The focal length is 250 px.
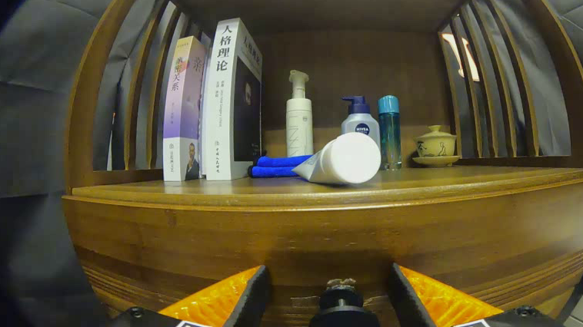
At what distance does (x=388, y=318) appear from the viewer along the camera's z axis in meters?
0.131

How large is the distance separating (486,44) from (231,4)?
1.532 feet

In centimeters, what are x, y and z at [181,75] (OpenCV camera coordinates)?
(-16.1, -14.1, 31.3)

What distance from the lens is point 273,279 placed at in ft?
0.468

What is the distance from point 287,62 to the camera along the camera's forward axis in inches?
19.92

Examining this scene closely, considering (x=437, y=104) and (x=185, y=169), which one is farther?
(x=437, y=104)

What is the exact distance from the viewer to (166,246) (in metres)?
0.155

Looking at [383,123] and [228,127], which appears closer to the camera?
[228,127]

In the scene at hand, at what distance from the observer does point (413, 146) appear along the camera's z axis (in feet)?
1.509

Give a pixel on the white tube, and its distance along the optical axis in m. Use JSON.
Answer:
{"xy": [343, 159], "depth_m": 0.166}

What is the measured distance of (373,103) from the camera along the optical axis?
0.478 m

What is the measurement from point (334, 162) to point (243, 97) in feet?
0.824

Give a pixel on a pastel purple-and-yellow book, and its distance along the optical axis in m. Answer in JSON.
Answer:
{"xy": [182, 107], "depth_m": 0.316}

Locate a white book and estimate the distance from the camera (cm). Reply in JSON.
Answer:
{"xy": [224, 100], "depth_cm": 31.2}

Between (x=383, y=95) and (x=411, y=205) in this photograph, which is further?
(x=383, y=95)

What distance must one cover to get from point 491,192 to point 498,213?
0.058 feet

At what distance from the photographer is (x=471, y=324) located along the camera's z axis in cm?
5.1

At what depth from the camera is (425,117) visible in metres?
0.459

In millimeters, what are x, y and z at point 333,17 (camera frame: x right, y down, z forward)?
(73, -356, 443)

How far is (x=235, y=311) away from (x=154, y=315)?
3.7 centimetres
